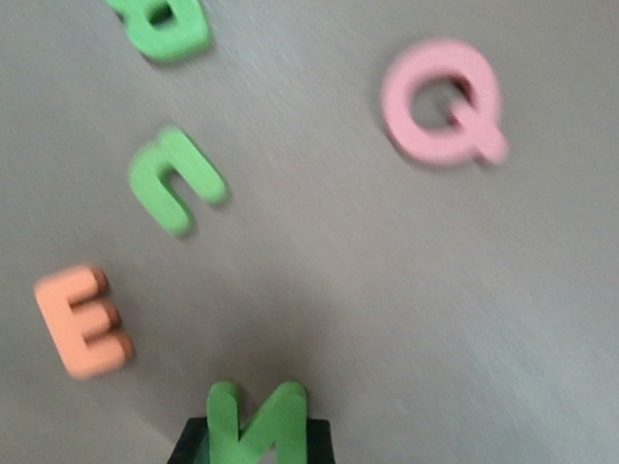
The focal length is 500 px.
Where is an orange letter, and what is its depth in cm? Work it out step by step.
Location: (82, 322)
Edge pixels: (63, 270), (103, 371)
Span in pixels = √((103 - 63)² + (371 - 270)²) = 109 px
True span ≈ 3.4 cm
Depth = focal length × true span / span in pixels = 500 × 3.4 / 109 = 15.6 cm
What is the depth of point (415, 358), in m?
0.16
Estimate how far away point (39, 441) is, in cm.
16.9
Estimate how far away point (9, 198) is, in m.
0.16
